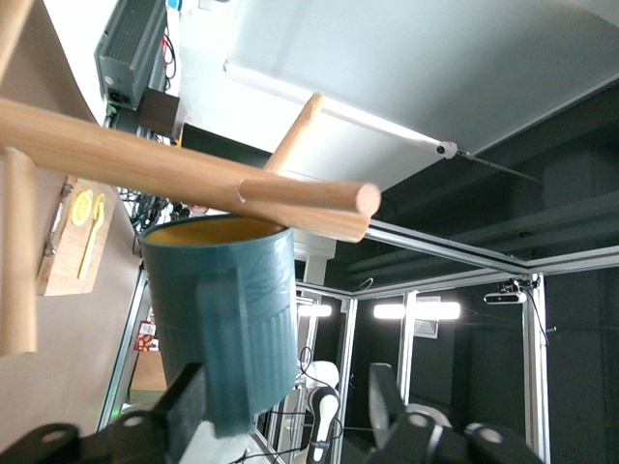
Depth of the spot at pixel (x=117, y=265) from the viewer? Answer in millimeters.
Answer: 1232 millimetres
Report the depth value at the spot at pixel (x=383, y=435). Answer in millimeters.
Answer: 116 millimetres
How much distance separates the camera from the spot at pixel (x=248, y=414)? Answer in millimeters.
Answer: 170 millimetres
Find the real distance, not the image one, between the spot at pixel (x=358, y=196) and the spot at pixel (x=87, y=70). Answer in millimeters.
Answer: 653 millimetres
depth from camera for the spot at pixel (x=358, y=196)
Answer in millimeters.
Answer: 109 millimetres
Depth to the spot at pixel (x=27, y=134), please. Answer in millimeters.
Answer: 147 millimetres
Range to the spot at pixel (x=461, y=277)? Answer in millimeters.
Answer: 1313 millimetres
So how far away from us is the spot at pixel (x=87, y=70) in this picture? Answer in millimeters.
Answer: 586 millimetres
